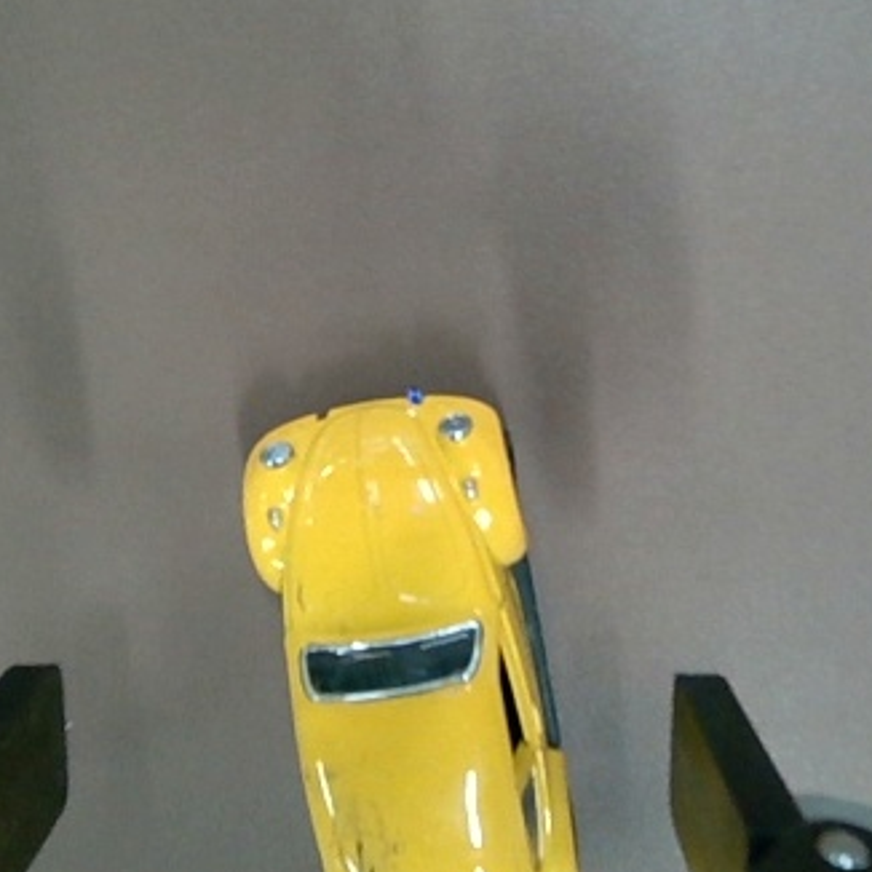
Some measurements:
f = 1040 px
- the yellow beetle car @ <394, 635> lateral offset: right 0.003 metres
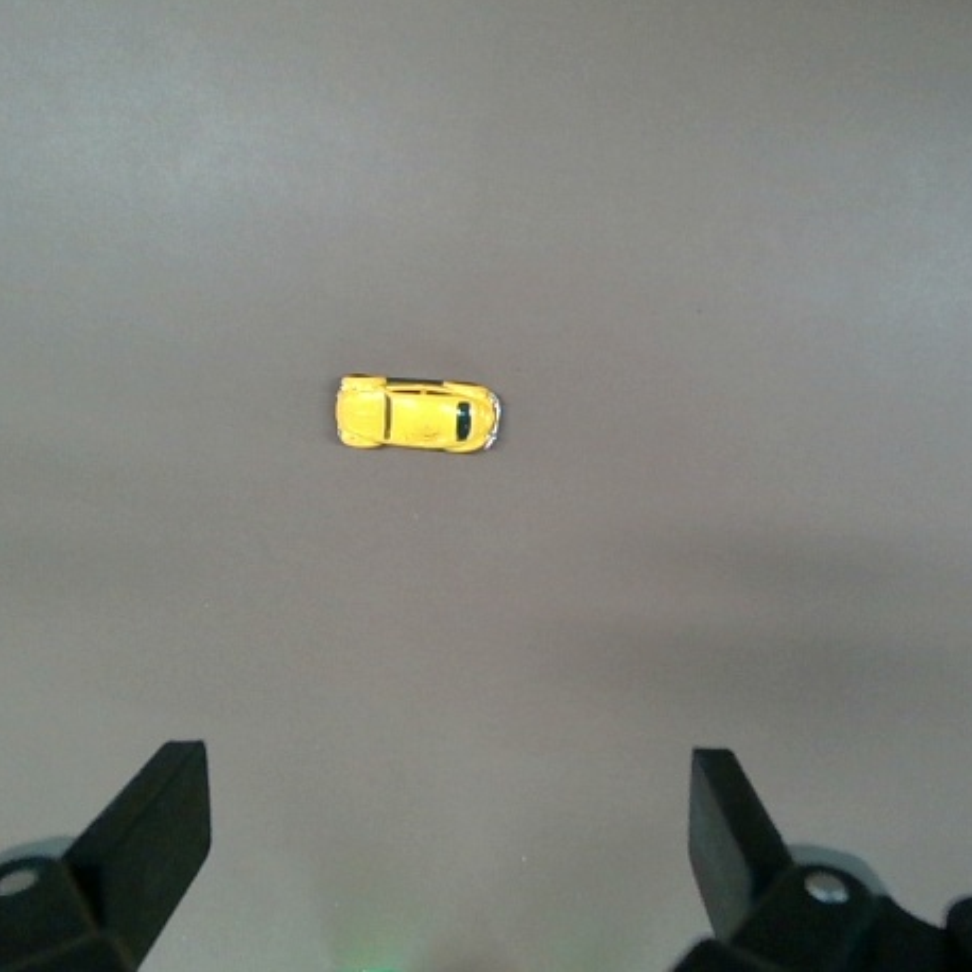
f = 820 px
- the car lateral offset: left 0.044 metres
